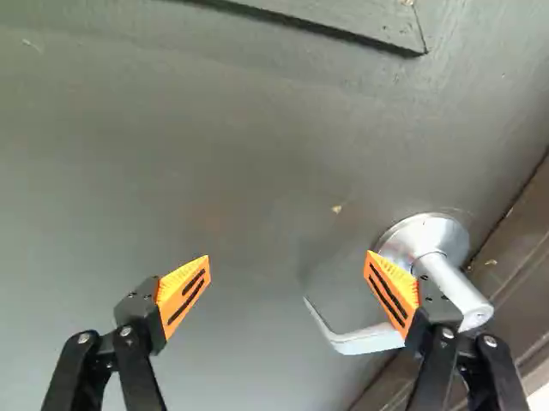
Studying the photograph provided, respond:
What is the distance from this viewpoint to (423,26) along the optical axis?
11.0 centimetres

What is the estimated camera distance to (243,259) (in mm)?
183

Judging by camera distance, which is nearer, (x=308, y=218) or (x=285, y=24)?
(x=285, y=24)

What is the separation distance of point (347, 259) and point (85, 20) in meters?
0.244

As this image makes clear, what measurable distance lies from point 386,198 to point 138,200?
0.634 feet

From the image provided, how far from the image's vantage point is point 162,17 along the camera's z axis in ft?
0.363

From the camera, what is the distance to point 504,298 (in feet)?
0.539

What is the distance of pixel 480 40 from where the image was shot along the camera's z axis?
0.116m

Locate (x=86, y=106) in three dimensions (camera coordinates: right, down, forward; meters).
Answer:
(-0.124, -0.069, 0.127)

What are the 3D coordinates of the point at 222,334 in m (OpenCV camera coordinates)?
(-0.066, 0.135, 0.228)

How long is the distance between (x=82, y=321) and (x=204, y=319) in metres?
0.128

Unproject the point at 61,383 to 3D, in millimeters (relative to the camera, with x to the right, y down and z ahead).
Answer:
(-89, 69, 78)

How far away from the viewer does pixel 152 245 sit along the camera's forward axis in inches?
6.82

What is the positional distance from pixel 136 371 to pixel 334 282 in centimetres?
16.2

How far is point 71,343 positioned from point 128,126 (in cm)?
12.7

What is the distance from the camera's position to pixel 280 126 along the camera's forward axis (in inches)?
5.38

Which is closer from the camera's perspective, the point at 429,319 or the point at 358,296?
the point at 429,319

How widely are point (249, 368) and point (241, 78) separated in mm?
315

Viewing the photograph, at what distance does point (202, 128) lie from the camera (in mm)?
136

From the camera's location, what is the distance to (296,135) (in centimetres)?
14.0
